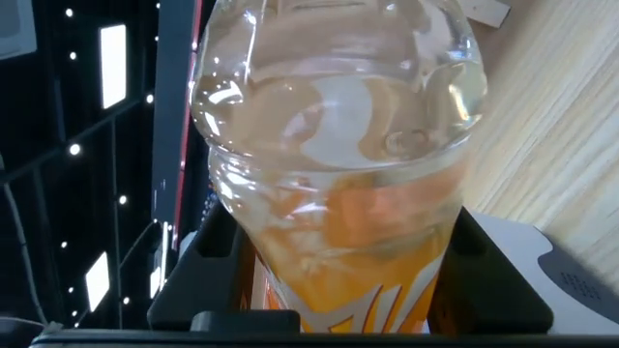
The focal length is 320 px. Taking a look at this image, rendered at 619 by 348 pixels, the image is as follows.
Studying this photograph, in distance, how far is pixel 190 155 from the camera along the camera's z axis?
6.573 ft

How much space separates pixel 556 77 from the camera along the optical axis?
21.6 centimetres

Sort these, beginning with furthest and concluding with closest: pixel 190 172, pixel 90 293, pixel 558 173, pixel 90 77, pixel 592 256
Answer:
pixel 90 293, pixel 90 77, pixel 190 172, pixel 558 173, pixel 592 256

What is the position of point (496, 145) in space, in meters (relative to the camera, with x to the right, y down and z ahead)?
(0.154, -0.022, 0.256)

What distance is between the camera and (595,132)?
0.18 meters

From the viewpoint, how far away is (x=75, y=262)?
3.22m

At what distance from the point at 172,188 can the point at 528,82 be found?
7.580 ft

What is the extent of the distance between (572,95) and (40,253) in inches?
145.37

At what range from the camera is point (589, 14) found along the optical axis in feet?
0.67

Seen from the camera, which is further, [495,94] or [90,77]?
[90,77]

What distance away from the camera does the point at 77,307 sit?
11.401ft

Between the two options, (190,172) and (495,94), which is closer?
(495,94)

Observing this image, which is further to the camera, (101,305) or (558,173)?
(101,305)

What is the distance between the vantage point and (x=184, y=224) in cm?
230.1

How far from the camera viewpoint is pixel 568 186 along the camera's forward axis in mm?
186

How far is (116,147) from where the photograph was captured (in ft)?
10.86

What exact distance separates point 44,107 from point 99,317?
9.179 feet

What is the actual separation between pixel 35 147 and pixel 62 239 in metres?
1.02

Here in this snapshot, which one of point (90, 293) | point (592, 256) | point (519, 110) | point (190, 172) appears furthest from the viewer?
point (90, 293)

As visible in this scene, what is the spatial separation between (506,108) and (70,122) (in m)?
3.27

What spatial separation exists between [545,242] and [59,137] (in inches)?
129.61

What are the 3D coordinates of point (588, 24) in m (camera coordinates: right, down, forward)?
(0.182, -0.095, 0.202)

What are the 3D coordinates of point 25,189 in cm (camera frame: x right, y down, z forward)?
(-221.3, 14.2, 243.9)
